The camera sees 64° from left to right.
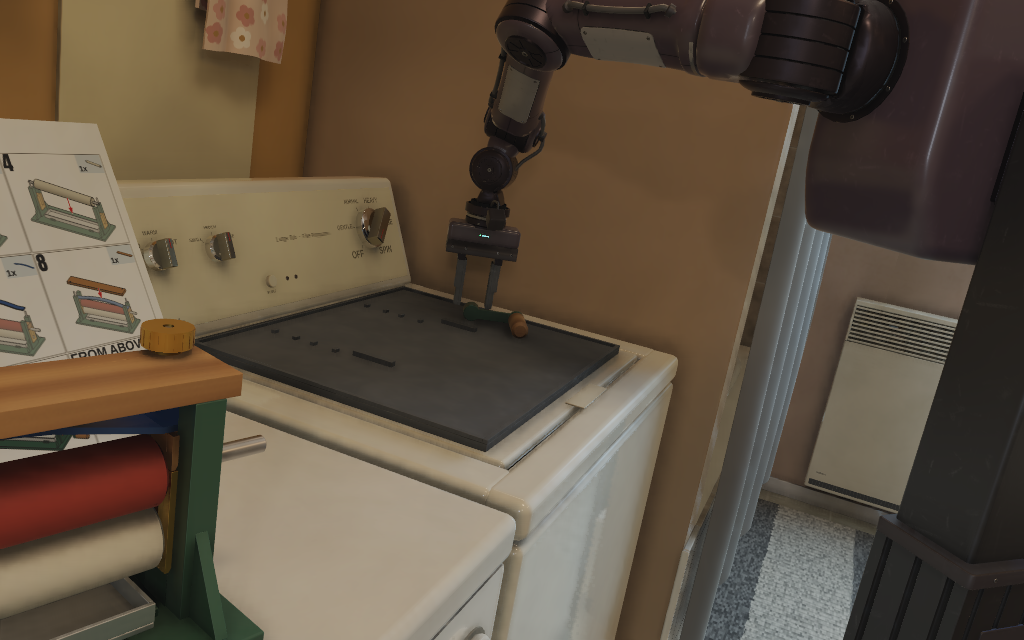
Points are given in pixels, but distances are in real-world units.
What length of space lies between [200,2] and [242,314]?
0.507 metres

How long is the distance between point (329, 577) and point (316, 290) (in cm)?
72.9

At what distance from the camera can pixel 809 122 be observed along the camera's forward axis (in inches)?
53.79

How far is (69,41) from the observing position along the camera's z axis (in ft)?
3.589

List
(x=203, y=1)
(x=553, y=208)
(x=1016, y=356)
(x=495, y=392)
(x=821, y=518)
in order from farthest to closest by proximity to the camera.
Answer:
(x=821, y=518)
(x=553, y=208)
(x=203, y=1)
(x=495, y=392)
(x=1016, y=356)

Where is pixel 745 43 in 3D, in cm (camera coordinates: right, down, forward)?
(21.9, -25.9, 77.0)

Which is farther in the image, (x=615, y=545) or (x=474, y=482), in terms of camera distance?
(x=615, y=545)

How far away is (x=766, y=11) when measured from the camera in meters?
0.764

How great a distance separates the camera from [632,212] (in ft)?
4.526

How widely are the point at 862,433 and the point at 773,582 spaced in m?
0.747

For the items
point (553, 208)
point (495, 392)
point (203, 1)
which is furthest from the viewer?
point (553, 208)

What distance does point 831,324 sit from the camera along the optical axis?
2999 mm

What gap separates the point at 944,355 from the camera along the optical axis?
2.815 m

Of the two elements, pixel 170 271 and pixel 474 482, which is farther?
pixel 170 271

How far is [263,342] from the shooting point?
103.7 cm

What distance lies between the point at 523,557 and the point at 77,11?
3.029 feet

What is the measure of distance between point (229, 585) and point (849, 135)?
703 mm

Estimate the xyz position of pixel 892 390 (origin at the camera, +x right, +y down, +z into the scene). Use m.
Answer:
(1.333, 0.247, 2.876)

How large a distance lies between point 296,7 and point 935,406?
1.243 m

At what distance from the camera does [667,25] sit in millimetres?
822

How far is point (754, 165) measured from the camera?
1290 millimetres

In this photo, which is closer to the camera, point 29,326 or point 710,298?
point 29,326

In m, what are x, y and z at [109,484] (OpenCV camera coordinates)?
(-0.222, 0.091, 0.453)
